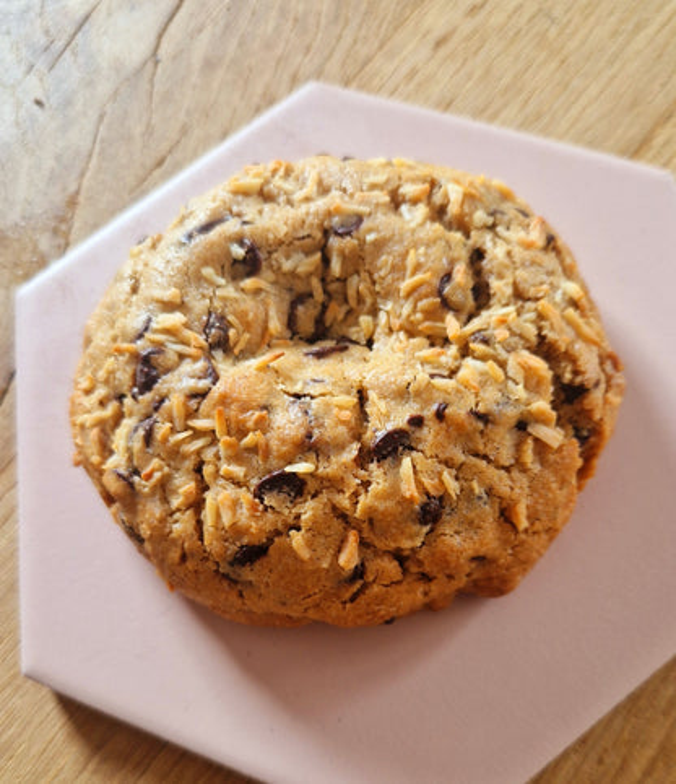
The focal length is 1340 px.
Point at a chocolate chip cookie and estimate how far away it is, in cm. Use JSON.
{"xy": [345, 391], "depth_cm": 23.9}
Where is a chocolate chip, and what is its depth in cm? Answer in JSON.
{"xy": [280, 485], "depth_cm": 23.5}
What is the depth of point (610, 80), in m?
0.31
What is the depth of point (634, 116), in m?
0.30
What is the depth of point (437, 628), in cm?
26.1
